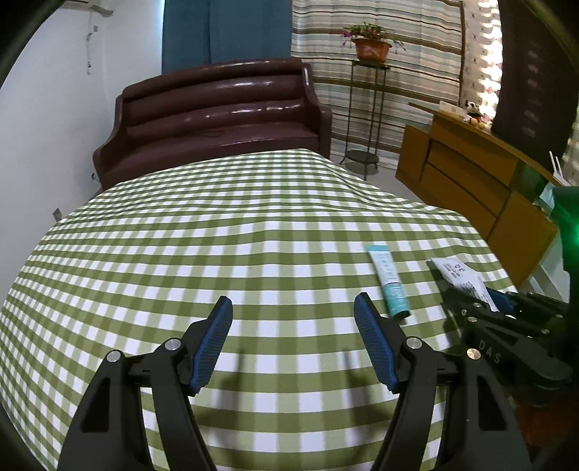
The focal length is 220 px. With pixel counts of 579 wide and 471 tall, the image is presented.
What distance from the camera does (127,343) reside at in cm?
13.9

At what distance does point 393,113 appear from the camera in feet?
4.991

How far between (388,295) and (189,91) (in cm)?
212.6

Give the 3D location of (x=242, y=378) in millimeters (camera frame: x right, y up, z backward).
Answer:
(-35, -95, -132)

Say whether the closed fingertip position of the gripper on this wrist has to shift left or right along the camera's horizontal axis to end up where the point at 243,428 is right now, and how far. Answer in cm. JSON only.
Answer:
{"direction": "left", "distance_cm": 3.2}

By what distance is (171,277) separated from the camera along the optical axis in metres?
0.198

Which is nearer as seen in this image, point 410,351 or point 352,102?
point 410,351

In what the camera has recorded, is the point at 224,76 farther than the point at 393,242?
Yes

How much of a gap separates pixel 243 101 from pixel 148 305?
1.999m

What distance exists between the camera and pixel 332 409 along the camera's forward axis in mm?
115

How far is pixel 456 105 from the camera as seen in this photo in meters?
1.237

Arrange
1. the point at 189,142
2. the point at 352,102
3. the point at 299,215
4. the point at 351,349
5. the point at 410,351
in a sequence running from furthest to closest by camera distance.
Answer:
the point at 352,102, the point at 189,142, the point at 299,215, the point at 351,349, the point at 410,351

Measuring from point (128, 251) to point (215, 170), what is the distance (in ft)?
0.885

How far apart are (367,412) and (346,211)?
0.230 metres

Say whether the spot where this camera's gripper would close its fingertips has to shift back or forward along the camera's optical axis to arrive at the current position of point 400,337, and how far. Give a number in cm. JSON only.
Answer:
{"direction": "back", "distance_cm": 5.2}

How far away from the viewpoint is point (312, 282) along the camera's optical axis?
0.200 meters

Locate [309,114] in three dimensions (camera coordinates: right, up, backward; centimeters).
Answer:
(13.8, 103.8, -158.6)

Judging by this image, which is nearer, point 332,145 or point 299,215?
point 299,215

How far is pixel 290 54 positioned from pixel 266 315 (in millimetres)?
2315

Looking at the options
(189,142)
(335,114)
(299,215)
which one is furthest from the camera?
(335,114)

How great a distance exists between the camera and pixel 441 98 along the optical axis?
4.188 feet

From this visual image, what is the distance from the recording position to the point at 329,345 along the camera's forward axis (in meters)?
0.154

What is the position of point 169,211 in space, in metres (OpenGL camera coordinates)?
(-0.182, 0.046, -0.290)

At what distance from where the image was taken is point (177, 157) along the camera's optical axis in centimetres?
130.1

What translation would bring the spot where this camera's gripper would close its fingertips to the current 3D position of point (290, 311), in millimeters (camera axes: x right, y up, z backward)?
(-2, -22, -46)

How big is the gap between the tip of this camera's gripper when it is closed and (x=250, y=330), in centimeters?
5.7

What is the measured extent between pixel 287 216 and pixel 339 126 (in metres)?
1.937
